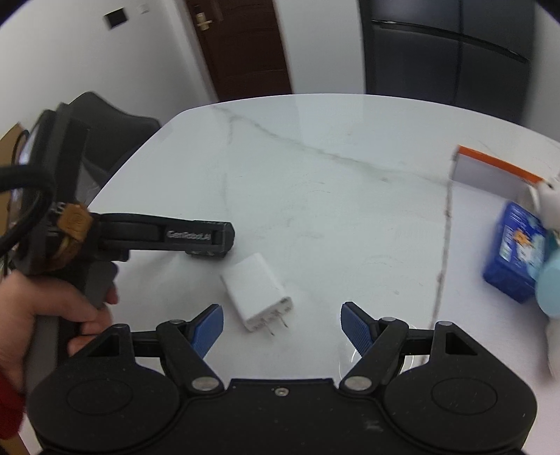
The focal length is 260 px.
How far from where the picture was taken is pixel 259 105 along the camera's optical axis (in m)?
0.467

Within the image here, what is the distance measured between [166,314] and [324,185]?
21.7cm

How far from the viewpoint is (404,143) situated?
0.318m

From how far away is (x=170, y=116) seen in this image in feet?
5.908

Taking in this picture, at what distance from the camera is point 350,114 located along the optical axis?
38.8 cm

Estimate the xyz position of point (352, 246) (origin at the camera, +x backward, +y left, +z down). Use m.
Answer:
(-0.237, -0.065, 0.000)

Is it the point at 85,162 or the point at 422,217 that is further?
the point at 85,162

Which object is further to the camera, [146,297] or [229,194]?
[229,194]

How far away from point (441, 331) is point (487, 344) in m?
0.144

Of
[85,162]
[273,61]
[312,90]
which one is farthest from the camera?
[273,61]

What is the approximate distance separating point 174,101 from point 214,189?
2.019 metres

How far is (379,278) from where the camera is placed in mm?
212

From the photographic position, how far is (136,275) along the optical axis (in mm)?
265

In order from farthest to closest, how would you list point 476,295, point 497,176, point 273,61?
point 273,61
point 497,176
point 476,295

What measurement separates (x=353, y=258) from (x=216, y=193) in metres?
0.189

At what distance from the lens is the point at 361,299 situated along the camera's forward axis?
0.205 meters

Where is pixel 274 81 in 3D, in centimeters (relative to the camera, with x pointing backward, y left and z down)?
(-192.1, 6.2, -141.1)

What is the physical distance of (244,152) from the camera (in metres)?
0.366

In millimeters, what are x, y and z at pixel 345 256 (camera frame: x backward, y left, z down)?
(-232, -58, 8)

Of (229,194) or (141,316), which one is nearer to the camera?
(141,316)

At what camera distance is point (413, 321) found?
184mm

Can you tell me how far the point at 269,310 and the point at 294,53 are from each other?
1203mm

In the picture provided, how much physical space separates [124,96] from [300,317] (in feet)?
6.154
